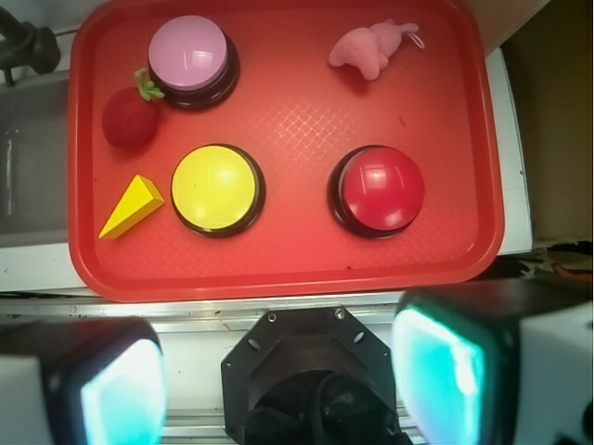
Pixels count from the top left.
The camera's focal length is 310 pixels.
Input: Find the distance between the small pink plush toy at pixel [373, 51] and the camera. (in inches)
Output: 10.6
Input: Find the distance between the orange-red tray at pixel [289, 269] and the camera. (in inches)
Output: 11.3
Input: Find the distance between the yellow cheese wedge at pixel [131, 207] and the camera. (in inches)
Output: 10.7
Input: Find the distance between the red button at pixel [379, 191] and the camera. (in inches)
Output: 10.2
